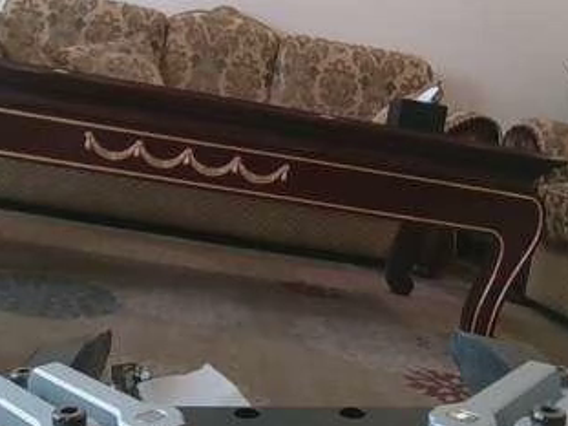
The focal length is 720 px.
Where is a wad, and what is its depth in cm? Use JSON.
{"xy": [192, 384], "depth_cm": 109.4}
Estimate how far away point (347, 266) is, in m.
2.772
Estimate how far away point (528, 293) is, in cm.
245.0
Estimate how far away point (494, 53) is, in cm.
372.1
